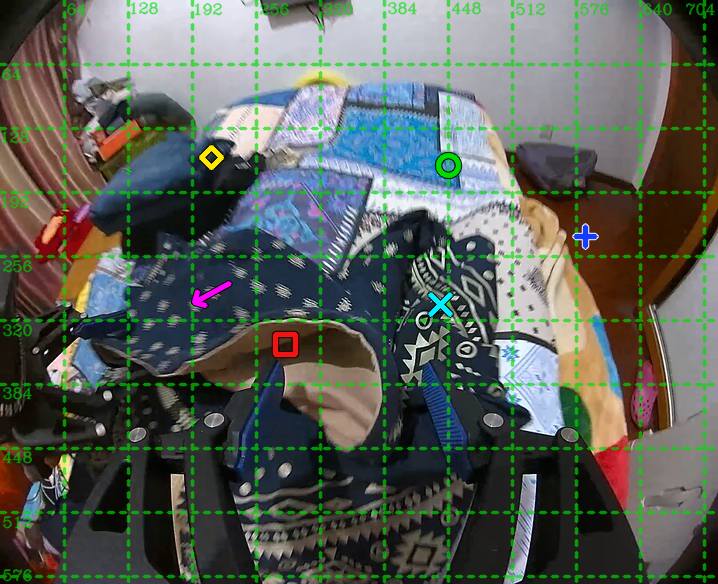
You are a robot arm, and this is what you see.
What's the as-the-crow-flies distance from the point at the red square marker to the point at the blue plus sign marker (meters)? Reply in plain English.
Looks like 1.405 m.
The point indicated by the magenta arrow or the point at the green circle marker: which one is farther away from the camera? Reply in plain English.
The more distant is the point at the green circle marker.
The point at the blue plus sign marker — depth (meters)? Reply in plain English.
0.925 m or so.
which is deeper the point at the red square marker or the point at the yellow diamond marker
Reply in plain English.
the point at the yellow diamond marker
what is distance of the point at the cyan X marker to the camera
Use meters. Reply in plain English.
About 0.170 m from the camera.
